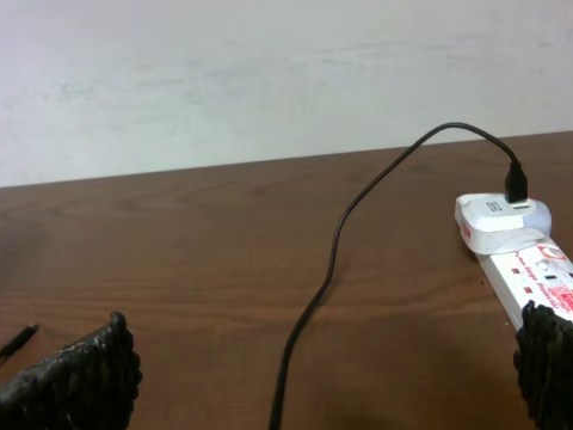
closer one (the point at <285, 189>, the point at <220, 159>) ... The point at <285, 189>.
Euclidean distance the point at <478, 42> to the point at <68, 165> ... 65.8 centimetres.
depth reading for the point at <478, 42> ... 50.7 centimetres.
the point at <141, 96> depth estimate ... 59.1 centimetres.
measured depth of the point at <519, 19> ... 48.8 centimetres.
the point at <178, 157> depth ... 63.7 centimetres.
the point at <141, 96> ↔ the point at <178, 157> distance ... 10.4 centimetres.
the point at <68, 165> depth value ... 66.6 centimetres.
